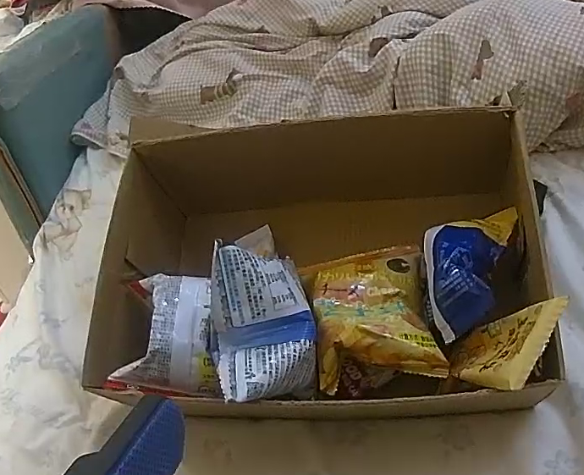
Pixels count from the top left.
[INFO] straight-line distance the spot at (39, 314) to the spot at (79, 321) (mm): 61
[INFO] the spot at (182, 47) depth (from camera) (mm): 833
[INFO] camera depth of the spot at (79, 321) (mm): 487
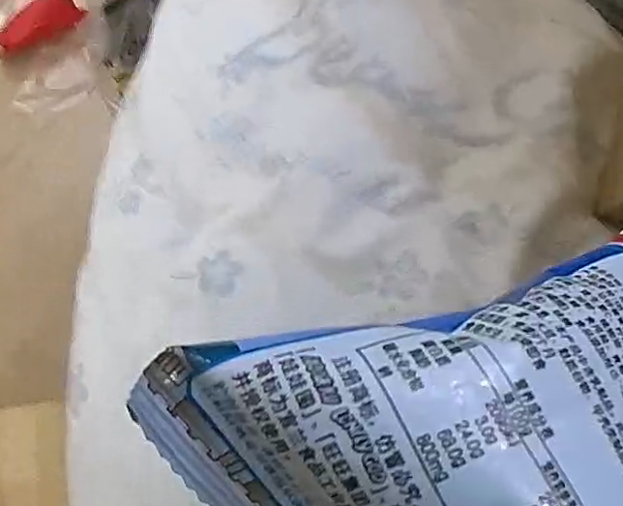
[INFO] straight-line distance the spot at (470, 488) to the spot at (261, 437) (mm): 27
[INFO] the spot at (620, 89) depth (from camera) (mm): 261
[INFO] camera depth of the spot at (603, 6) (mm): 290
